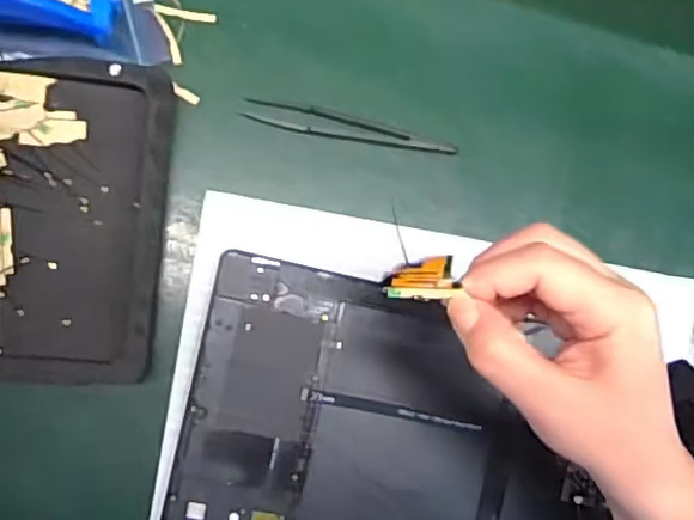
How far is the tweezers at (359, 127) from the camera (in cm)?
37.0
